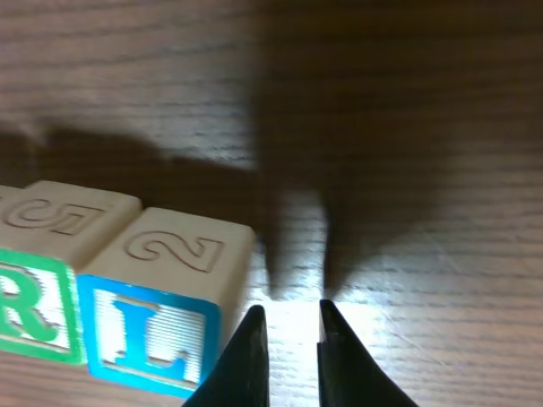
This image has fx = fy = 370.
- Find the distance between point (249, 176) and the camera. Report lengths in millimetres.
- Around 91mm.
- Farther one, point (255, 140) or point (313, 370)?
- Point (313, 370).
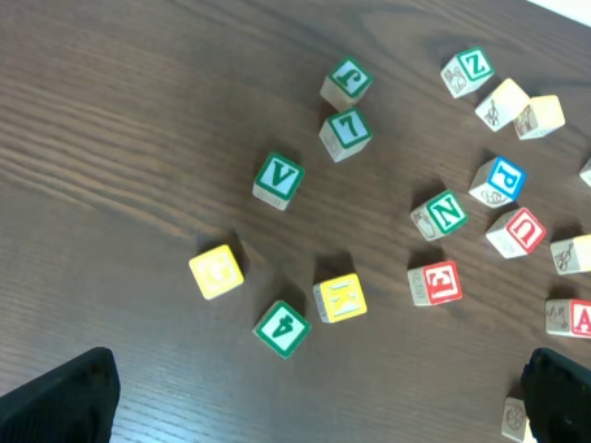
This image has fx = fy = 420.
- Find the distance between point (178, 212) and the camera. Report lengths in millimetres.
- Around 338mm.
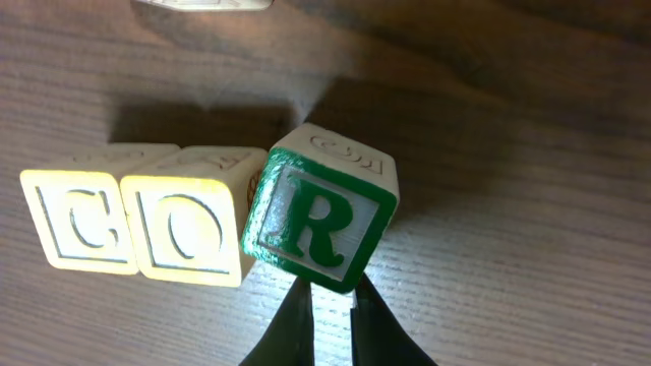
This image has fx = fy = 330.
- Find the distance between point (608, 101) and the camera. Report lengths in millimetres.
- Around 84mm.
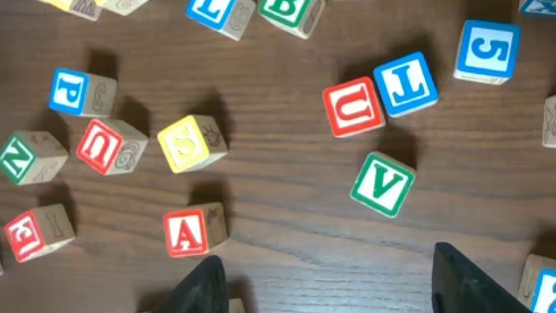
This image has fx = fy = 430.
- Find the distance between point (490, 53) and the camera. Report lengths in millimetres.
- Around 225mm.
